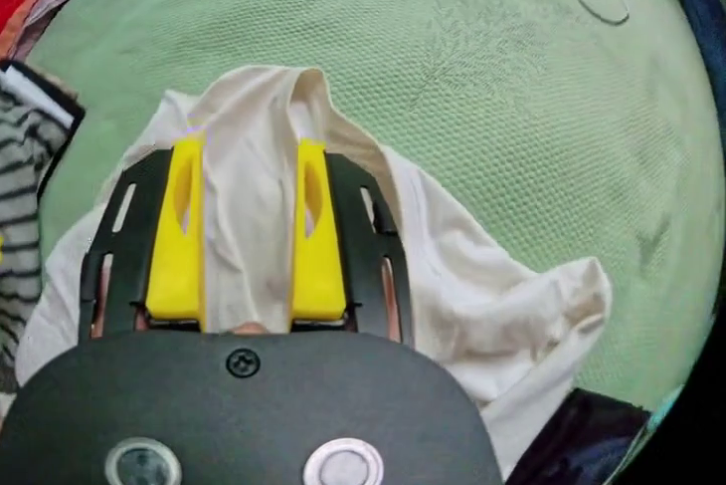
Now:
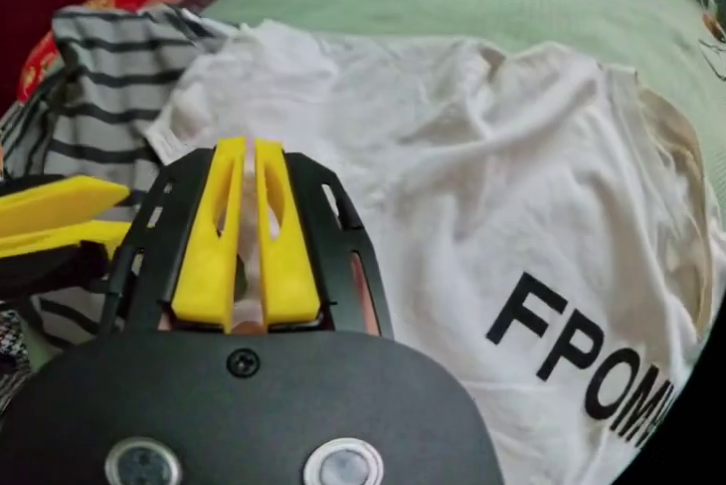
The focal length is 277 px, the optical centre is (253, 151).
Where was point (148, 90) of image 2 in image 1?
out of view
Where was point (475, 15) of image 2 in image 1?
[195, 27]
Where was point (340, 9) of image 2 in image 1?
[111, 37]
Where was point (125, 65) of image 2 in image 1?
out of view
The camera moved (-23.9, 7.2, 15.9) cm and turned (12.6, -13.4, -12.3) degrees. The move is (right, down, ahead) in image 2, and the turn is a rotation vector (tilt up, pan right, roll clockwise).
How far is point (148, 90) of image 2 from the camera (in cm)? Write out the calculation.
Match in image 1: out of view, so can't triangulate
Depth by eye ≈ 26.1 cm
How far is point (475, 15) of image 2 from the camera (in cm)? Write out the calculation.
Match in image 1: (195, 27)
Lens distortion: too large to triangulate
Depth by eye ≈ 25.6 cm
